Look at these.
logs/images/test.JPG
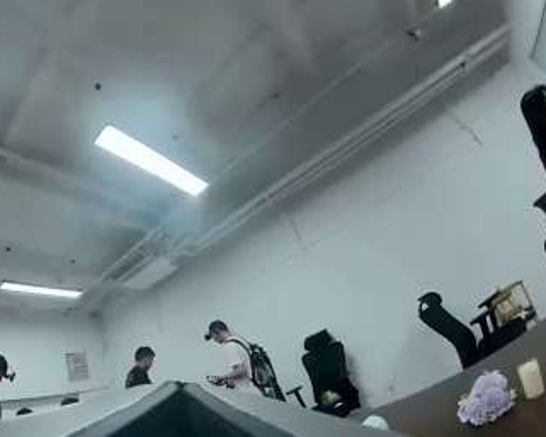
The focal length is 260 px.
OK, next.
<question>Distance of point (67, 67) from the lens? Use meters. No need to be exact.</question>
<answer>1.6</answer>
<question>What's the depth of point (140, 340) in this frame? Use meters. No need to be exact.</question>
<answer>3.8</answer>
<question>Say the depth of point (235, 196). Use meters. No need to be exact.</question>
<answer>3.8</answer>
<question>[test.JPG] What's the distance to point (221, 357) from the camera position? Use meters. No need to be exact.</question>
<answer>3.2</answer>
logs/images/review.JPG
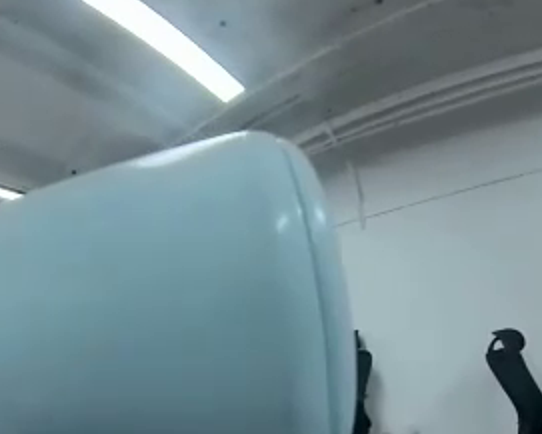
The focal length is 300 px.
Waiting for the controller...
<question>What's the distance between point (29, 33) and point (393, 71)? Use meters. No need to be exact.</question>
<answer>3.2</answer>
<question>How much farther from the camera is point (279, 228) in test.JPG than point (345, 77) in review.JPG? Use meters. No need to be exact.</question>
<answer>0.5</answer>
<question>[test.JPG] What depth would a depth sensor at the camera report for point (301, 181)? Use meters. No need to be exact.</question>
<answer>3.1</answer>
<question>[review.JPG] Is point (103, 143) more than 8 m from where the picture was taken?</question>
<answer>No</answer>
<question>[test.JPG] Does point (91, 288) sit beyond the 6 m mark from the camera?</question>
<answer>No</answer>
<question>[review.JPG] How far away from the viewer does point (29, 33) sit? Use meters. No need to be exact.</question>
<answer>1.9</answer>
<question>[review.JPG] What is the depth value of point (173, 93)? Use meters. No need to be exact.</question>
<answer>3.0</answer>
